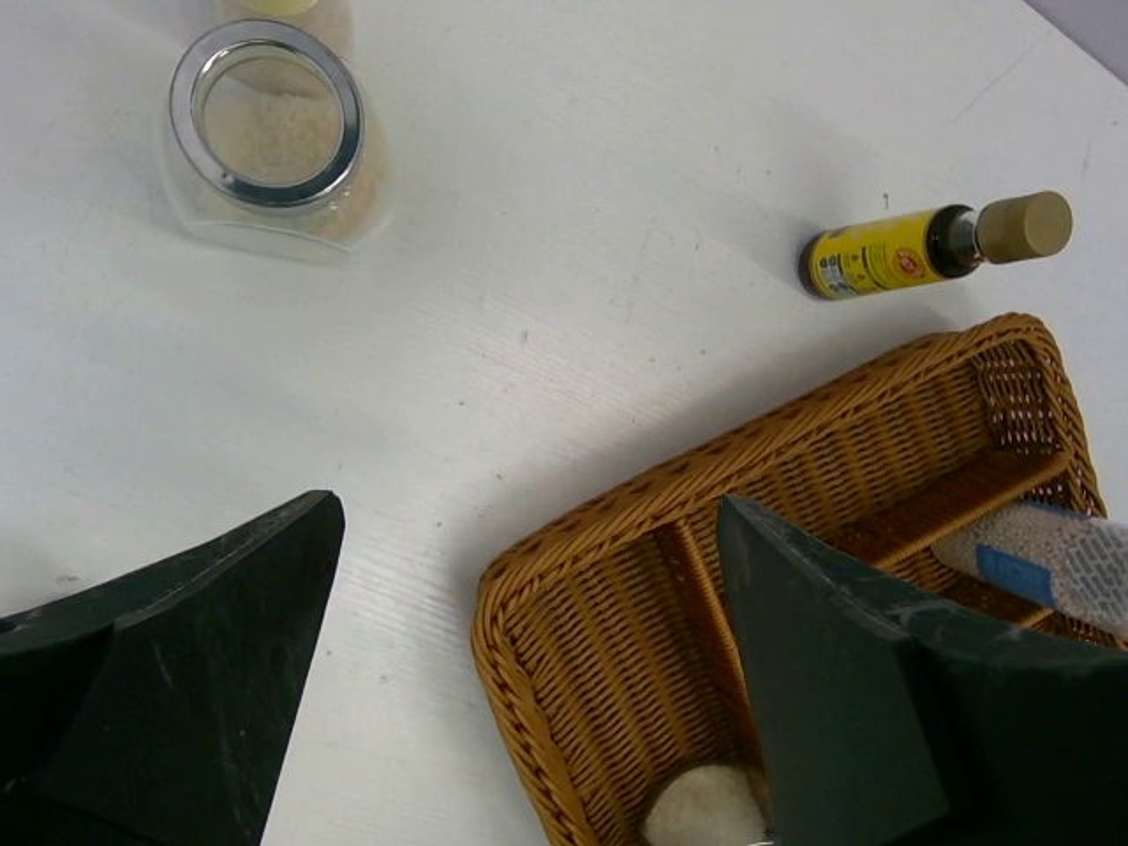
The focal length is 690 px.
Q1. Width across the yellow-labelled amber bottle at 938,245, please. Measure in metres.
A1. I'd say 0.035 m.

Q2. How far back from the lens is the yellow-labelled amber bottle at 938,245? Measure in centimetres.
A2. Approximately 33.8 cm.

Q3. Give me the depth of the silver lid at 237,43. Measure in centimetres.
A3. Roughly 25.1 cm.

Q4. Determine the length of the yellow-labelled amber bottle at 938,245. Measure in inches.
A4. 5.8 in end to end.

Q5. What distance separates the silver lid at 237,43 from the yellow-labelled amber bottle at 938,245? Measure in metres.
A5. Around 0.322 m, point to point.

